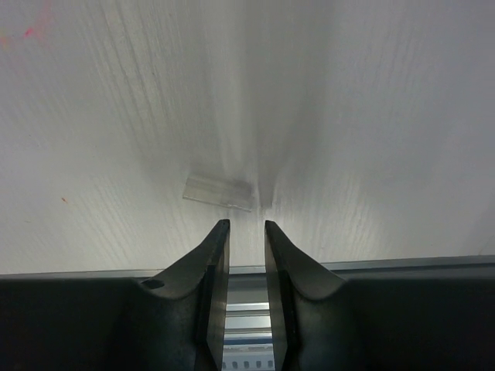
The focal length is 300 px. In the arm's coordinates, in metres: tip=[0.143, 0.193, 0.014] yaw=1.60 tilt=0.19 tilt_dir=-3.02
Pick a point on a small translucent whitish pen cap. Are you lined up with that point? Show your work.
Small translucent whitish pen cap: pixel (220, 191)
Going straight down, the gripper lands at: (247, 212)
Gap right in the picture ≈ -0.014 m
Gap up in the picture ≈ 0.015 m
Picture right, in the arm's axes = (cos(yaw), sin(yaw)) = (cos(1.60), sin(1.60)) = (-0.029, 1.000)
Picture up, in the arm's axes = (-sin(yaw), cos(yaw)) = (-1.000, -0.029)
Move = gap right × picture right + gap up × picture up = -0.014 × (-0.029, 1.000) + 0.015 × (-1.000, -0.029) = (-0.015, -0.014) m
Goal = tip + move = (0.143, 0.193) + (-0.015, -0.014) = (0.128, 0.179) m
Length of the move = √((-0.015)² + (-0.014)²) = 0.021 m
Lined up (within 0.02 m)? 0.021 ≥ 0.02, so no
